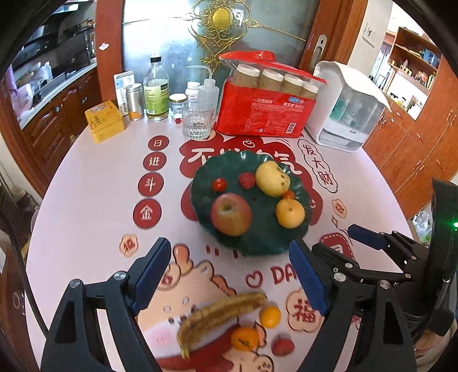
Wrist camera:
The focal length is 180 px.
Of the red bumpy berry at x=247, y=180 and the spotted yellow banana at x=220, y=313, the one farther from the camera is the red bumpy berry.
Of the white countertop appliance at x=348, y=107 and the round orange-yellow fruit at x=290, y=213, the one farther from the camera is the white countertop appliance.
Of the dark green scalloped plastic plate at x=259, y=243 and the yellow tin box at x=104, y=122, the one farther from the camera is the yellow tin box.
Of the red-yellow apple at x=231, y=214 and the large rough yellow pear at x=272, y=178, the one farther from the camera is the large rough yellow pear.
Measured across, the red-yellow apple at x=231, y=214 comes to 3 inches.
